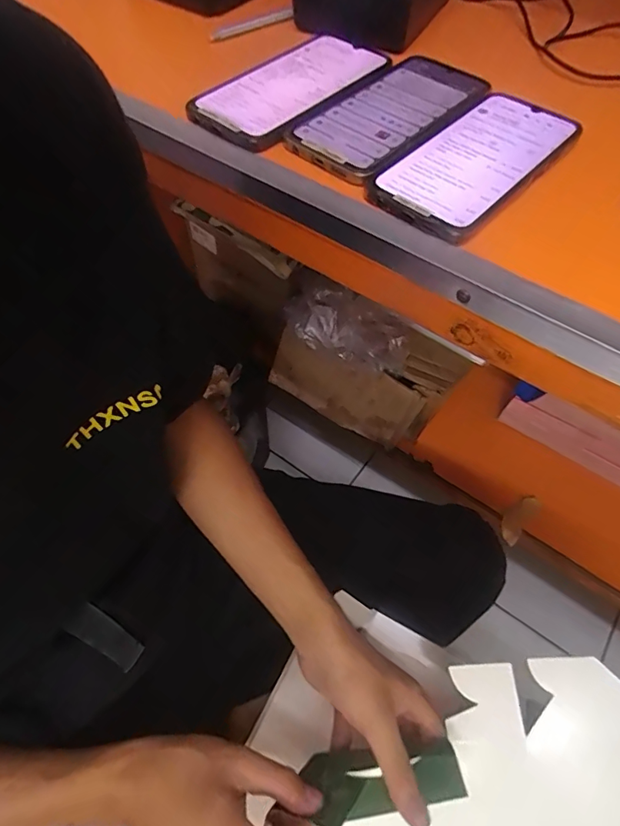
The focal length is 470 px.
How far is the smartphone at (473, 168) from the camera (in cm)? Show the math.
Edge pixels: (368, 197), (579, 126)
Physical size across the view: about 15.7 cm
Apparent size = sqrt((579 - 368)^2 + (197 - 126)^2) = 223 px
Distance from the camera = focal length * physical size / apparent size = 470 * 15.7 / 223 = 33.1 cm
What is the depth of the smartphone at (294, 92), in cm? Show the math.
Edge pixels: (211, 132), (373, 52)
Physical size across the view: about 14.4 cm
Apparent size = sqrt((373 - 211)^2 + (132 - 52)^2) = 181 px
Distance from the camera = focal length * physical size / apparent size = 470 * 14.4 / 181 = 37.4 cm
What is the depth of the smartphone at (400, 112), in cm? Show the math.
Edge pixels: (284, 141), (490, 87)
Physical size across the view: about 16.2 cm
Apparent size = sqrt((490 - 284)^2 + (141 - 87)^2) = 213 px
Distance from the camera = focal length * physical size / apparent size = 470 * 16.2 / 213 = 35.7 cm
